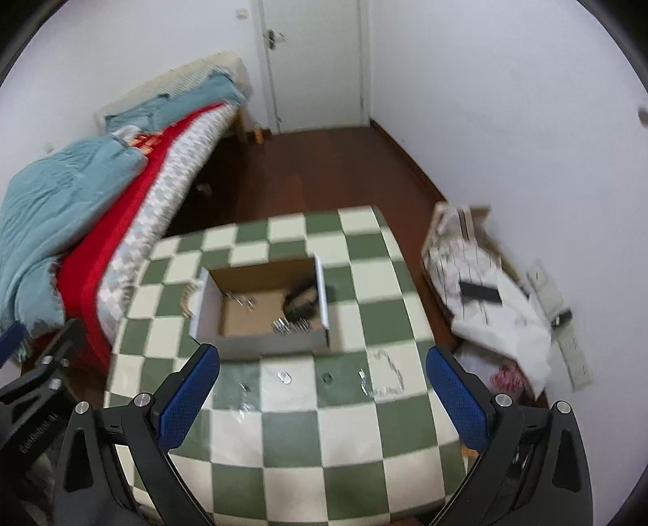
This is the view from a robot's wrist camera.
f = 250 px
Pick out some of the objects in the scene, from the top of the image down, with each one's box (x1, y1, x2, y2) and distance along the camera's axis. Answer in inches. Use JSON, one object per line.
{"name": "blue blanket", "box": [105, 72, 245, 133], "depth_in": 53.0}
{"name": "white plastic bag", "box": [422, 203, 551, 398], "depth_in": 20.4}
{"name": "open cardboard box", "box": [190, 256, 329, 361], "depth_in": 14.4}
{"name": "small plastic bag", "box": [454, 341, 527, 401], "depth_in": 20.5}

